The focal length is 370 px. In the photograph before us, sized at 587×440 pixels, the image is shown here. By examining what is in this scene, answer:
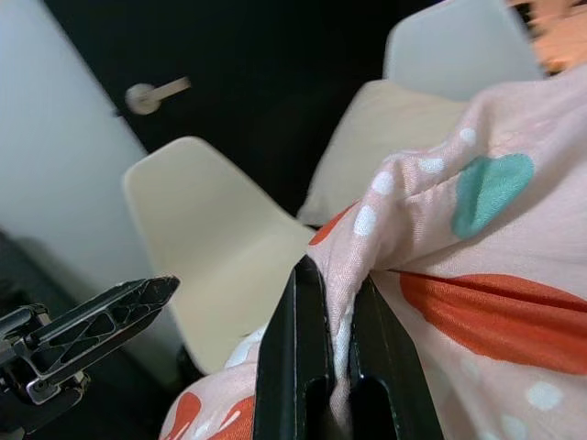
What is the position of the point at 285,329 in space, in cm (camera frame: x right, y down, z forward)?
(-0.1, 2.3, 7.6)

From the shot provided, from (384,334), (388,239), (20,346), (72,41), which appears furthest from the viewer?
(72,41)

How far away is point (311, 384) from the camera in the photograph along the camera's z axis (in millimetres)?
66

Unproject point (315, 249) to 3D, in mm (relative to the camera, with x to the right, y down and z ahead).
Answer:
(6, 9, 98)

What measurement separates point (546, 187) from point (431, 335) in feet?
0.18

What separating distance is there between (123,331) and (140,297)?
20 millimetres

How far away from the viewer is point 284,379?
0.07 metres

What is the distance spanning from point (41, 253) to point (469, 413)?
111.1 centimetres

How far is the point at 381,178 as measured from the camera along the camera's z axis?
0.10 m

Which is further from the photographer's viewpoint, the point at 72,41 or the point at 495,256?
the point at 72,41

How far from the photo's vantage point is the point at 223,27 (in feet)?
2.98

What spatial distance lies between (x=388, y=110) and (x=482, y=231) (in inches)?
34.26

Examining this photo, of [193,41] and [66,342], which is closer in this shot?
[66,342]

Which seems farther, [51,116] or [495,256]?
[51,116]

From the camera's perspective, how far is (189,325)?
853mm

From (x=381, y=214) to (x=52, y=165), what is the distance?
3.395 feet

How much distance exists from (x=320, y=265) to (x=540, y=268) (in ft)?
0.21

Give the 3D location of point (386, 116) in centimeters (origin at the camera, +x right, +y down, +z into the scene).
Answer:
(23.2, -24.2, 91.2)

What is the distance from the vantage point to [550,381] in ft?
0.31

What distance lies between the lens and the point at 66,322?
0.19m

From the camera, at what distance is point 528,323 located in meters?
0.10

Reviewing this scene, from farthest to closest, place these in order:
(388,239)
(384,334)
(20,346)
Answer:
(20,346), (388,239), (384,334)

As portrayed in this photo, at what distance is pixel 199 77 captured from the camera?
925 mm
